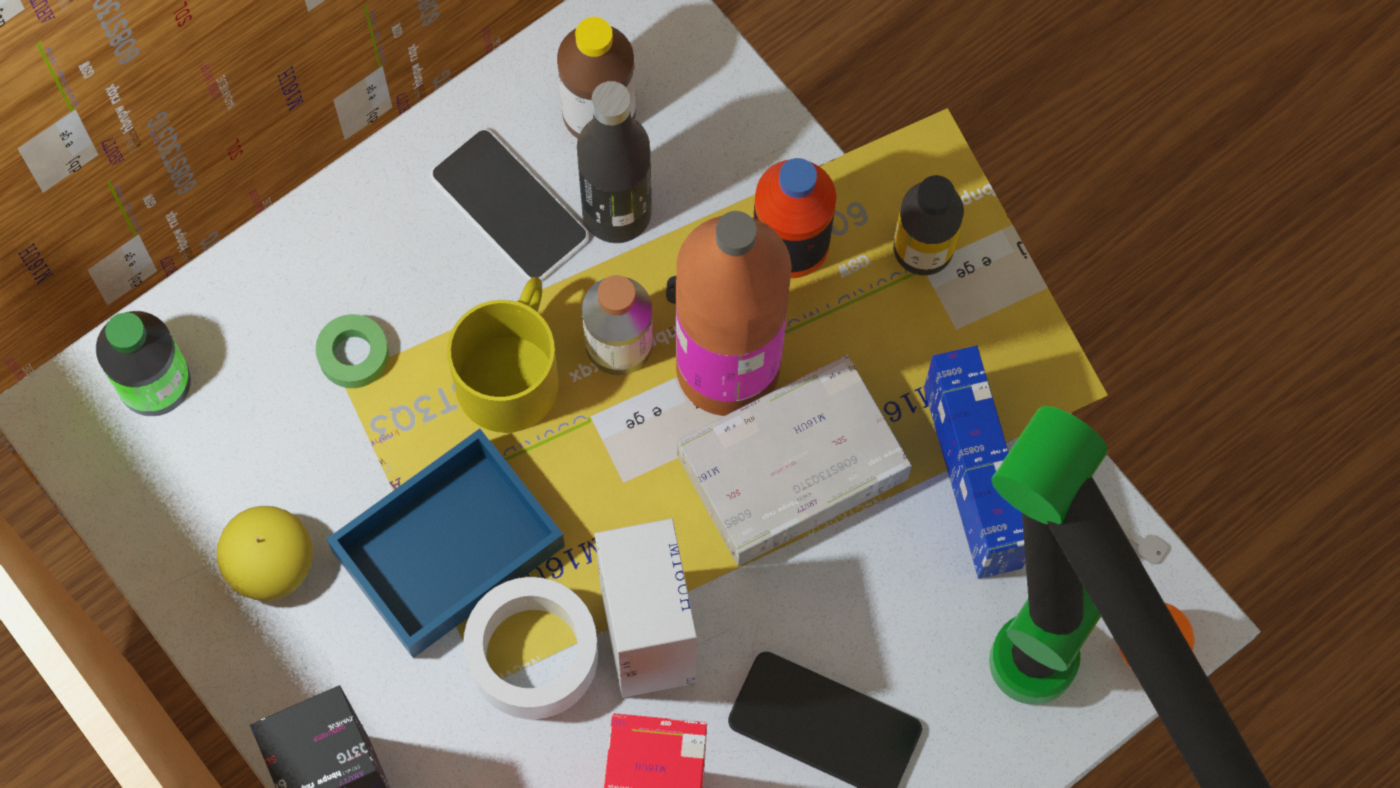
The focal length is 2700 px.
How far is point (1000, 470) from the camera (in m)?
1.77
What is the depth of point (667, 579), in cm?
205.1
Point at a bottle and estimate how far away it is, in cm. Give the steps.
Position in the image: (591, 67)
Edges: (559, 79), (634, 73)
Apparent span = sqrt((634 - 559)^2 + (79 - 73)^2) = 75 px
Actual span ≈ 6.2 cm
Depth = focal length * actual span / apparent span = 2700 * 6.2 / 75 = 223.2 cm
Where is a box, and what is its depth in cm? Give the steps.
Position in the image: (974, 459)
Edges: (947, 352), (1009, 571)
Apparent span = sqrt((1009 - 947)^2 + (571 - 352)^2) = 228 px
Actual span ≈ 18.4 cm
Depth = focal length * actual span / apparent span = 2700 * 18.4 / 228 = 217.9 cm
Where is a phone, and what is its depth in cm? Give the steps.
Position in the image: (824, 723)
Edges: (742, 687), (908, 762)
Apparent span = sqrt((908 - 742)^2 + (762 - 687)^2) = 182 px
Actual span ≈ 14.6 cm
Depth = focal length * actual span / apparent span = 2700 * 14.6 / 182 = 216.6 cm
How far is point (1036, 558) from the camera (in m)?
1.89
